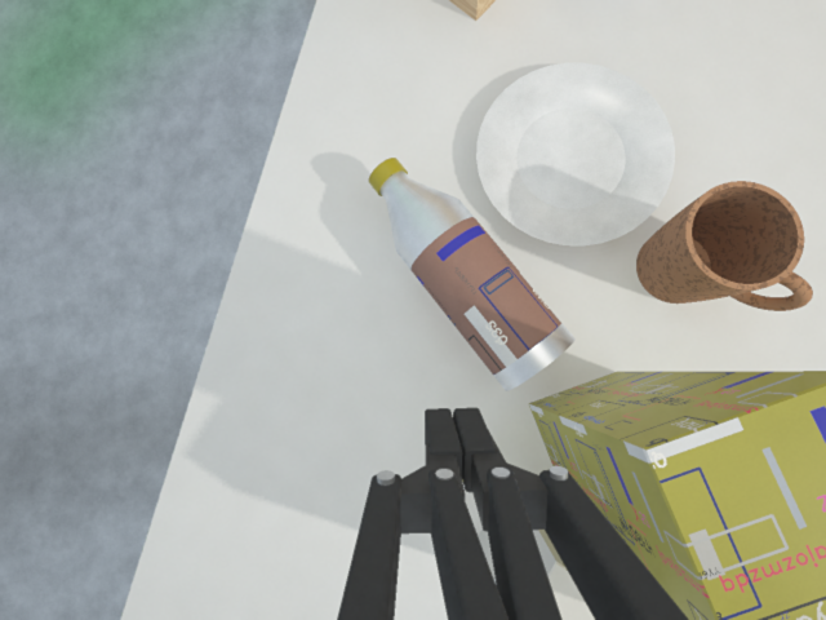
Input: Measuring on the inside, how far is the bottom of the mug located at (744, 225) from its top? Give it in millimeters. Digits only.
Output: 87
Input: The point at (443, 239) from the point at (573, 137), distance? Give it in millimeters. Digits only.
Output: 165
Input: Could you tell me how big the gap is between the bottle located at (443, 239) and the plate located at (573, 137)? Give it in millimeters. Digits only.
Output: 27
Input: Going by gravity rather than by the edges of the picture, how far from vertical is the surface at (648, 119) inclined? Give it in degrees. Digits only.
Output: 76
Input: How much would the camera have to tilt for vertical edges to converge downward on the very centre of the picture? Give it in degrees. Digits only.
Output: 9
